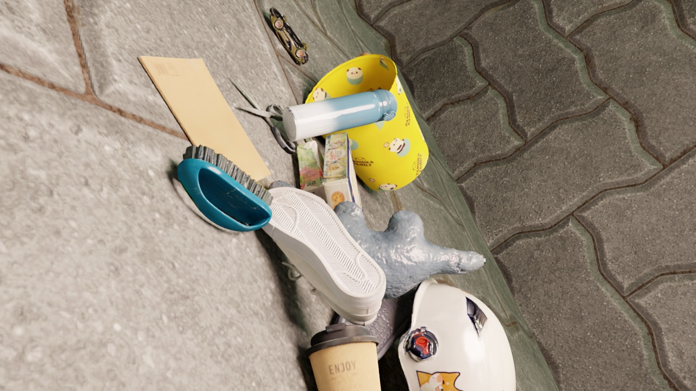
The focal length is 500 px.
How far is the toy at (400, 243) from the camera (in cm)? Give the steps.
Edges: (335, 208), (484, 262)
Real size across the view ≈ 24.0 cm
Size in pixels = sqrt((484 - 335)^2 + (262 - 208)^2) = 158 px
Distance from the camera = focal length * real size / size in pixels = 500 * 24.0 / 158 = 75.9 cm
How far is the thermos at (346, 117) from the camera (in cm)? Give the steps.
Edges: (283, 125), (396, 101)
Real size across the view ≈ 21.8 cm
Size in pixels = sqrt((396 - 283)^2 + (125 - 101)^2) = 116 px
Distance from the camera = focal length * real size / size in pixels = 500 * 21.8 / 116 = 94.0 cm
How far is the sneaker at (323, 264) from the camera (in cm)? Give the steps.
Edges: (269, 189), (376, 317)
Real size across the view ≈ 22.6 cm
Size in pixels = sqrt((376 - 269)^2 + (317 - 189)^2) = 167 px
Distance from the camera = focal length * real size / size in pixels = 500 * 22.6 / 167 = 67.7 cm
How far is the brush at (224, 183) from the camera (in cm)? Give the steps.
Edges: (183, 155), (268, 222)
Real size across the view ≈ 13.3 cm
Size in pixels = sqrt((268 - 183)^2 + (222 - 155)^2) = 108 px
Distance from the camera = focal length * real size / size in pixels = 500 * 13.3 / 108 = 61.6 cm
